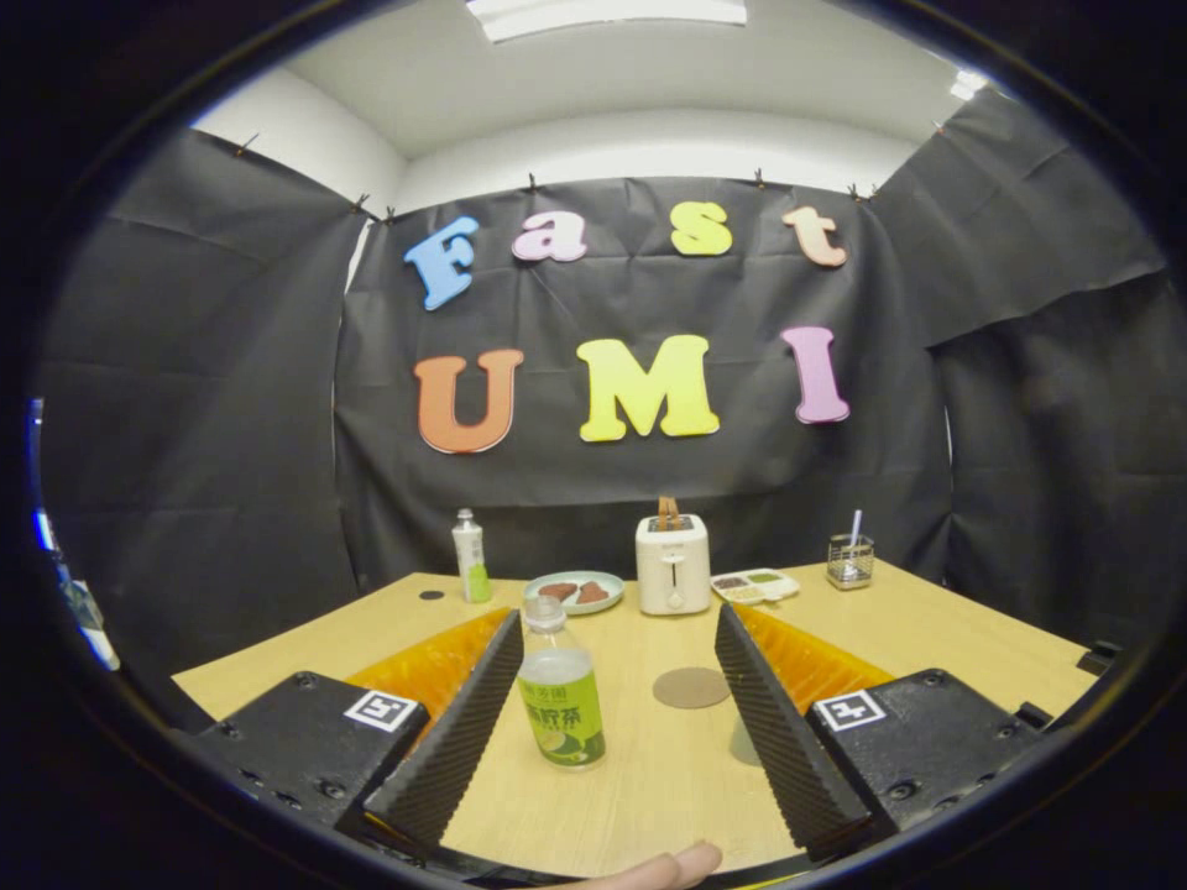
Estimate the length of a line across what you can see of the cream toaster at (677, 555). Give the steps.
Real span ≈ 11.7 cm
Edge pixels: (635, 558), (708, 553)
Apparent span = √((708 - 635)² + (558 - 553)²) = 73 px
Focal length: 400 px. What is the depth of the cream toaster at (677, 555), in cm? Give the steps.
Distance = focal length × real span / apparent span = 400 × 11.7 / 73 = 64.1 cm
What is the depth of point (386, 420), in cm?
92.7
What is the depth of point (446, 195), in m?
1.053
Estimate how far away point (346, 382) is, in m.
0.898
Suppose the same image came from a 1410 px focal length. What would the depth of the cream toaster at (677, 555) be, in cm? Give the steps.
Distance = focal length × real span / apparent span = 1410 × 11.7 / 73 = 226.0 cm
